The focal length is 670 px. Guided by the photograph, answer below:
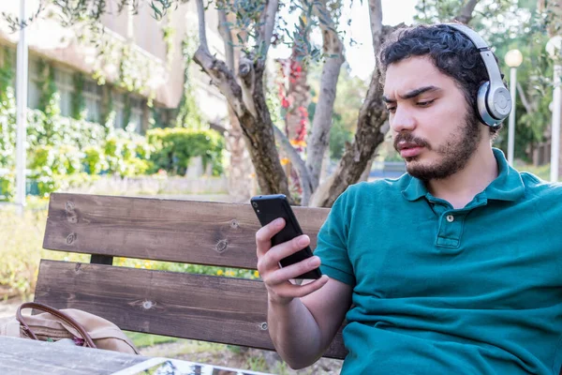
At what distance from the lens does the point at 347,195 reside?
2215 mm

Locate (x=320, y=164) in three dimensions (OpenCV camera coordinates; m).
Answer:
(0.24, -0.14, 4.08)

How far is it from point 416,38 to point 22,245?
567cm

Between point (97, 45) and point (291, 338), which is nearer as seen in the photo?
point (291, 338)

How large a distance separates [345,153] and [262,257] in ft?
6.92

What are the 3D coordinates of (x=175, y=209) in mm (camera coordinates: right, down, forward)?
(-465, 97, 2949)

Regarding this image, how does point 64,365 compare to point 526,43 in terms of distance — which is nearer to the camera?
point 64,365

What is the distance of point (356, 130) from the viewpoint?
3.44 meters

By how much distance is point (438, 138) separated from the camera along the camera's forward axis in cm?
197

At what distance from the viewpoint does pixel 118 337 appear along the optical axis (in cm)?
241

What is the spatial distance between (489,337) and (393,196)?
1.72ft

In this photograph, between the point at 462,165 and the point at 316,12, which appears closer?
the point at 462,165

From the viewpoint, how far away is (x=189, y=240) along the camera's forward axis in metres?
2.92

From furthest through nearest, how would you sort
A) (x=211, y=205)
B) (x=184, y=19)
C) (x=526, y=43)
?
(x=184, y=19), (x=526, y=43), (x=211, y=205)

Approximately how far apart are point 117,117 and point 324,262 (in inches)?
880

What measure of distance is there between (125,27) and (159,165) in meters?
4.87

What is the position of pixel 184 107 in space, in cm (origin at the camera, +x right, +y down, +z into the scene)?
(-393, -325, 2708)

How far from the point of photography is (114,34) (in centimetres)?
2030

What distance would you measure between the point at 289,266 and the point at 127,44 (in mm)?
20389

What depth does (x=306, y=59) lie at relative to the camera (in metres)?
3.18

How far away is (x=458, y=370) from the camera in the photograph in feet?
5.86

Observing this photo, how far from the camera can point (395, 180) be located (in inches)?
88.0

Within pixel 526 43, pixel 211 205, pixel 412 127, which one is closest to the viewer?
pixel 412 127
